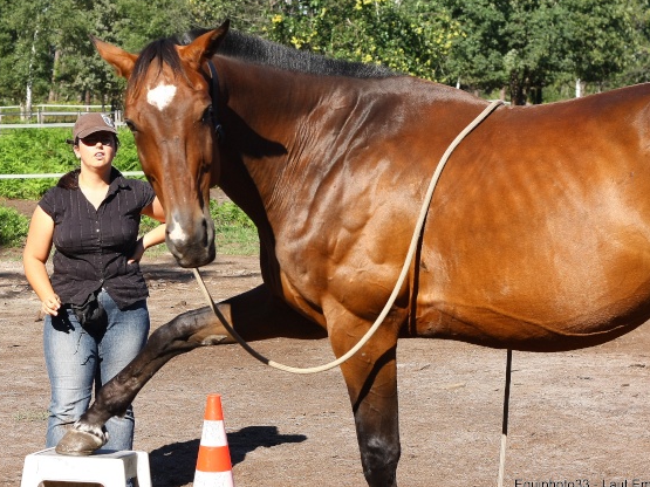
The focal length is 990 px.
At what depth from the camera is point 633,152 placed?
11.8ft

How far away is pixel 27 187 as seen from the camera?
16.7 meters

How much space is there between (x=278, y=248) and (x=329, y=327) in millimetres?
386

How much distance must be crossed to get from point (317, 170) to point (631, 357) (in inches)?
188

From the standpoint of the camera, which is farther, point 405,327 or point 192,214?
point 405,327

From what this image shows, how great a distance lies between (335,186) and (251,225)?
38.1ft

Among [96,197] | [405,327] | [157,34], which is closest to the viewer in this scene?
[405,327]

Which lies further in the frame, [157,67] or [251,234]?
[251,234]

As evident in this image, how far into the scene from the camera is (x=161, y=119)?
11.1 feet

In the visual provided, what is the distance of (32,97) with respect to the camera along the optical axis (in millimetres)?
52466

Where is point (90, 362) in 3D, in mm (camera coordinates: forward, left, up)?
(4718, 1116, -567)

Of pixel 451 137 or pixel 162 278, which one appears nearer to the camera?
pixel 451 137

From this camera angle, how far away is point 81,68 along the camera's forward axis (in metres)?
42.3

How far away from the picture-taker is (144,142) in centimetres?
345

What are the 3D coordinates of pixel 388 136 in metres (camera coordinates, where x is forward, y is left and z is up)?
(4.05, -0.26, 0.44)

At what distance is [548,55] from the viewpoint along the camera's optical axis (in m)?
35.5

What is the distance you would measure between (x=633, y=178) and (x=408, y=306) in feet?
3.15

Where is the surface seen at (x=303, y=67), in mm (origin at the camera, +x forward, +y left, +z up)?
(4279, 91, 760)

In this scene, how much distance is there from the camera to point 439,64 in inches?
798

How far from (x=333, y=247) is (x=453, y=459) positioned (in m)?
2.10

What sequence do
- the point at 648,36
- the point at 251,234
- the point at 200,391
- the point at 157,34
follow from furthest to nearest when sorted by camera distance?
the point at 648,36 → the point at 157,34 → the point at 251,234 → the point at 200,391

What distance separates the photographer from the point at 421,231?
376cm

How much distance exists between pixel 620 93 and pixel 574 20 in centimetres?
3366
